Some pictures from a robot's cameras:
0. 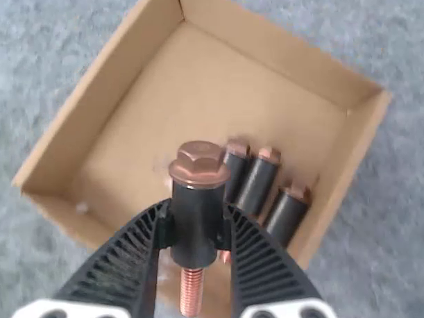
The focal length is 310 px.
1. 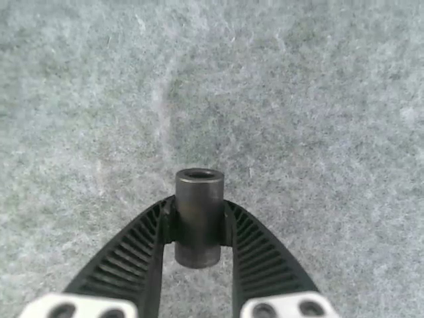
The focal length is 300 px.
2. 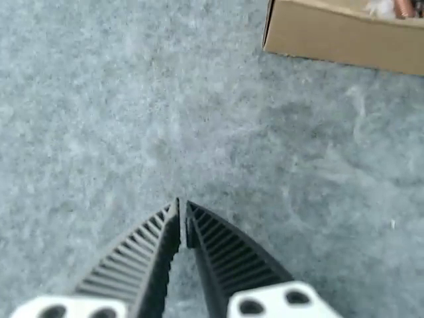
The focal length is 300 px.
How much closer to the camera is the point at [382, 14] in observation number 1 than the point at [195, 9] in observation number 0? 3.1 in
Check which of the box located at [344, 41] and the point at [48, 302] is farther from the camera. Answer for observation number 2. the box located at [344, 41]
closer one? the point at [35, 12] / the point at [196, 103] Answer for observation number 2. the point at [196, 103]
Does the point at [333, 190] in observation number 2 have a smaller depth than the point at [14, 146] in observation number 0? yes
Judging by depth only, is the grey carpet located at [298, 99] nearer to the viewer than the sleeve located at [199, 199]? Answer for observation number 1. no
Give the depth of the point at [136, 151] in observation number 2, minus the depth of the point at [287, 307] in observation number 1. 3.5 in
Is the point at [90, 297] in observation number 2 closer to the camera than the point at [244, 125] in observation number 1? yes
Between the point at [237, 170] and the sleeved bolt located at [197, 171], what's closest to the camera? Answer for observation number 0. the sleeved bolt located at [197, 171]
